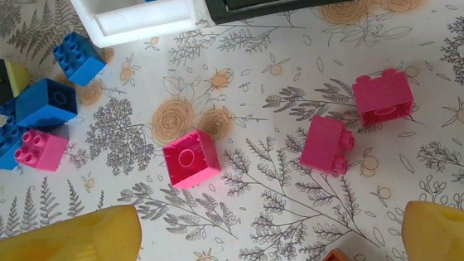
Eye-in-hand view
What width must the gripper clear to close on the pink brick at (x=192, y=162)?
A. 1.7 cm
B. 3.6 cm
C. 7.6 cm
B.

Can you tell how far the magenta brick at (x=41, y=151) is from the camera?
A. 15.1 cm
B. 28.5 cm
B.

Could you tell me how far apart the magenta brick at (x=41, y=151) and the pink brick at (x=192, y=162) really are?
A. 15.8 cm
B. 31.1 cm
A.

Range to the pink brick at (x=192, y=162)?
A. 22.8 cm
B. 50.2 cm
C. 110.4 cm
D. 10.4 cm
A.

